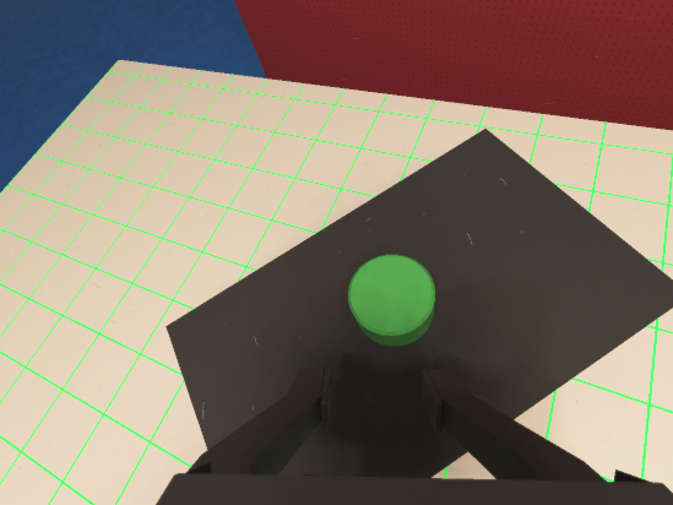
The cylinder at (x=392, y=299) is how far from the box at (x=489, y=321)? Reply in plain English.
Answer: It's about 5.1 centimeters.
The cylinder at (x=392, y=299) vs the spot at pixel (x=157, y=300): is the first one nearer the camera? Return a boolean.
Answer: true
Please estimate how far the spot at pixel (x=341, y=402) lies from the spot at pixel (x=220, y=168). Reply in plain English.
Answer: ~28.5 centimeters
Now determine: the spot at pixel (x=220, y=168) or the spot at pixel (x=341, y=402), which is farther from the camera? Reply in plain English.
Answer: The more distant is the spot at pixel (x=220, y=168).
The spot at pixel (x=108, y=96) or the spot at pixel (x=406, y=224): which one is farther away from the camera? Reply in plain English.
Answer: The spot at pixel (x=108, y=96), by depth.
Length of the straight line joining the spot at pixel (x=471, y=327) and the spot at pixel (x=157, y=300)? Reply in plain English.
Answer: I'd say 26.3 centimeters.
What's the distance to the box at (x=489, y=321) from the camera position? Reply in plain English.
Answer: The camera is 18.0 centimeters from the box at (x=489, y=321).
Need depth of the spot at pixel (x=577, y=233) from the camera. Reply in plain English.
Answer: About 19.1 centimeters.
